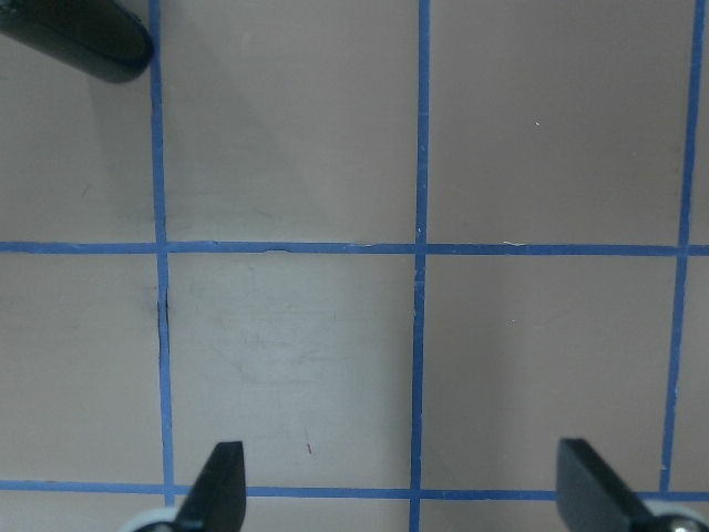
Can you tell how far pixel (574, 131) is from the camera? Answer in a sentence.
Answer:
Pixel (574, 131) appears at a camera distance of 18 in.
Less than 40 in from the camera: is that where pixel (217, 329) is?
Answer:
Yes.
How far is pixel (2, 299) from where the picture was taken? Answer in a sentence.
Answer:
The scene depth at pixel (2, 299) is 19 in.
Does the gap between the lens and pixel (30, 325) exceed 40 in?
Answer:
No.
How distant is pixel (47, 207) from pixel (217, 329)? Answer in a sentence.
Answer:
distance from pixel (217, 329) to pixel (47, 207) is roughly 8 in
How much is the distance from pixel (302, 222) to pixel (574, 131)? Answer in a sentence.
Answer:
Measured point to point, pixel (302, 222) and pixel (574, 131) are 10 in apart.
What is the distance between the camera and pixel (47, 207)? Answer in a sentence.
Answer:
Relative to the camera, pixel (47, 207) sits at a depth of 19 in.
